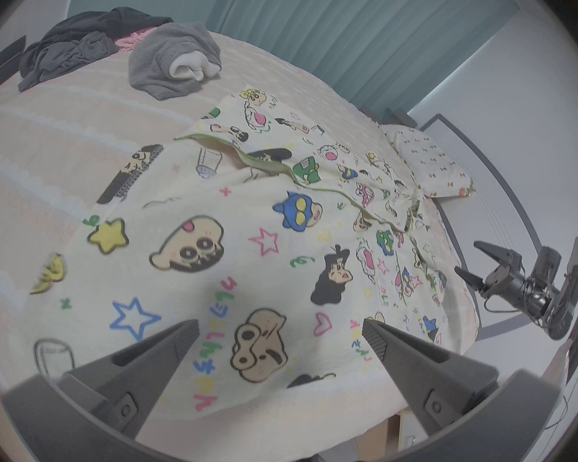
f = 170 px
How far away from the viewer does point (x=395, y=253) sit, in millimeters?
About 260 mm
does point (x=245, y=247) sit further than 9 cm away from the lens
Yes
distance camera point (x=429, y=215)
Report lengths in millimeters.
About 594 mm
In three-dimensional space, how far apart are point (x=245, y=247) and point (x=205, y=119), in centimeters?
About 17.4 cm
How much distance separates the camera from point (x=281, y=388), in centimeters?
About 9.1 cm
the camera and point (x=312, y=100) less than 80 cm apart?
Yes
